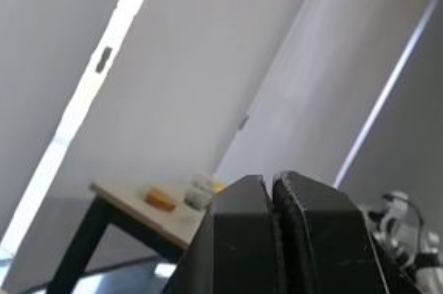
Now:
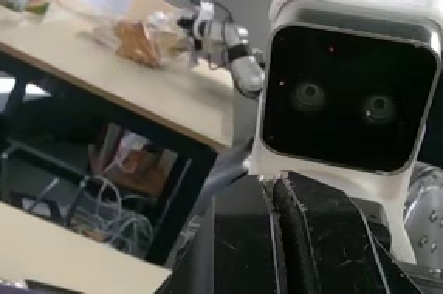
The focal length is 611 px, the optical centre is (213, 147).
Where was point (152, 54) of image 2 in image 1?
hidden
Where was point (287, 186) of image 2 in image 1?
on the gripper
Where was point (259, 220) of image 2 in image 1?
on the gripper
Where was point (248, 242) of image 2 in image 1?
on the gripper
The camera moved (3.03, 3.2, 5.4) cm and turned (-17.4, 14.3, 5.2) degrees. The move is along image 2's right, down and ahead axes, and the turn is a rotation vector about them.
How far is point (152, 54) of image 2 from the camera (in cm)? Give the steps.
Match in image 1: hidden, so can't triangulate
Estimated depth ≈ 158.2 cm
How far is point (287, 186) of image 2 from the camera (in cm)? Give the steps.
Match in image 1: it moves with the camera, so can't triangulate
Estimated depth ≈ 8.5 cm
